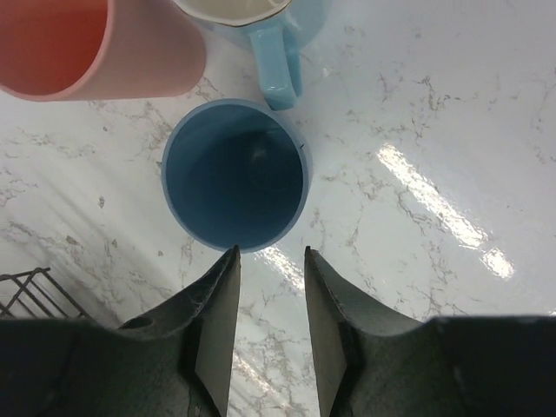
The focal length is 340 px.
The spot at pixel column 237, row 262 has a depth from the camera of 13 cm.
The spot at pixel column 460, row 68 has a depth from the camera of 23 cm.
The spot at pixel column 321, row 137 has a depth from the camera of 26 cm.
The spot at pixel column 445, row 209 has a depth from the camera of 25 cm.
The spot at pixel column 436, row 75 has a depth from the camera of 23 cm.
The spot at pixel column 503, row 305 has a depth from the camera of 26 cm.
